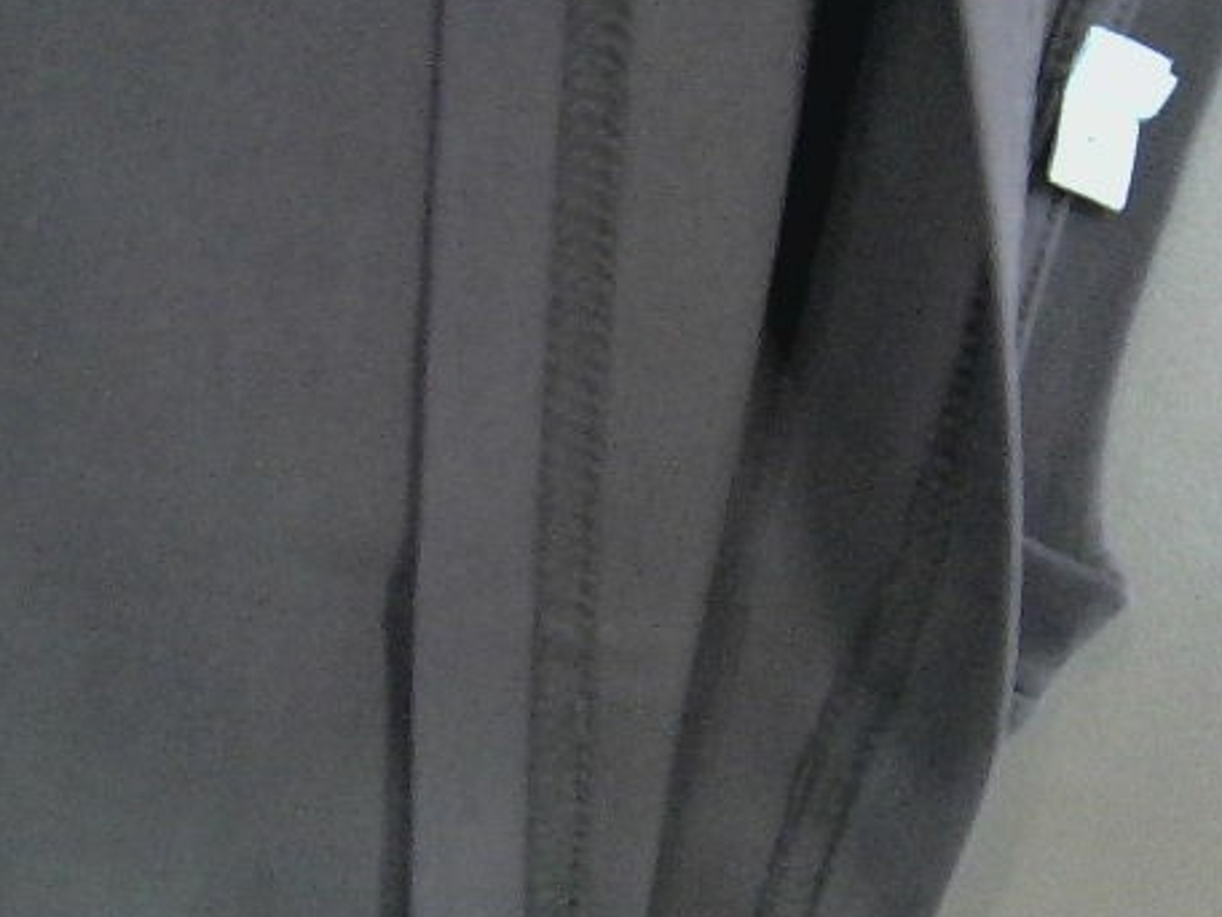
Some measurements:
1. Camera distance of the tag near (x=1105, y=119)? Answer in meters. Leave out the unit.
0.148
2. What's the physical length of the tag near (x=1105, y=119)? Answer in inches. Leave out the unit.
0.8
